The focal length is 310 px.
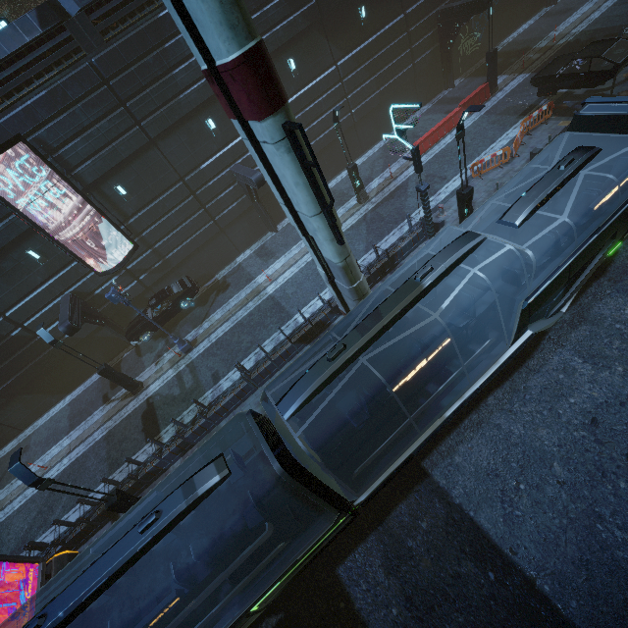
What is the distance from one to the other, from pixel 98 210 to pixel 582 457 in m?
22.4

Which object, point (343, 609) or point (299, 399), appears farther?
point (343, 609)

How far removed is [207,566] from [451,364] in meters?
8.08

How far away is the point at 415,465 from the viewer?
10727 mm

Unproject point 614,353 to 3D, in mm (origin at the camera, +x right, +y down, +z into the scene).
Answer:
(9855, 1302, 10289)

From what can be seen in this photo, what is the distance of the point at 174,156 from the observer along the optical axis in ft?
57.4

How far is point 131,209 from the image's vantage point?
1762 cm

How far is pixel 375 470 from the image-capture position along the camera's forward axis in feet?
26.6

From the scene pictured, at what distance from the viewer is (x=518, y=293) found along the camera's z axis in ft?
28.9

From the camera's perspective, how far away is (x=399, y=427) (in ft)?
26.3

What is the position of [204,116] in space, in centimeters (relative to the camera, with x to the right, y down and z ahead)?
(-605, -1094, 1738)

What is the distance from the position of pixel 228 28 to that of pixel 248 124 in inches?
73.3

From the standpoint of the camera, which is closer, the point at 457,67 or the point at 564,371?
the point at 564,371

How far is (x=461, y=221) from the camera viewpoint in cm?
1380

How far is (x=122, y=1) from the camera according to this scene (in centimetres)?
1402

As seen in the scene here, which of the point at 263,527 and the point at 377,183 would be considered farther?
the point at 377,183

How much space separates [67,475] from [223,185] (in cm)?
1788

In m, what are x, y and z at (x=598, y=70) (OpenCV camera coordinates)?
(13.50, -11.59, 14.92)

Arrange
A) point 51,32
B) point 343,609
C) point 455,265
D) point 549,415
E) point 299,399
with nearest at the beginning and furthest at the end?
point 299,399
point 455,265
point 343,609
point 549,415
point 51,32

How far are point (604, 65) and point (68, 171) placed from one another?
2614 centimetres

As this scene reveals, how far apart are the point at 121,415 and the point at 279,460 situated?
14.4m

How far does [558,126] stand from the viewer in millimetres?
16531

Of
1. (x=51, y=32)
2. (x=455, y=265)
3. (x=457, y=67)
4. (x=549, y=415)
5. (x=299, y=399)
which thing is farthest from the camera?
(x=457, y=67)
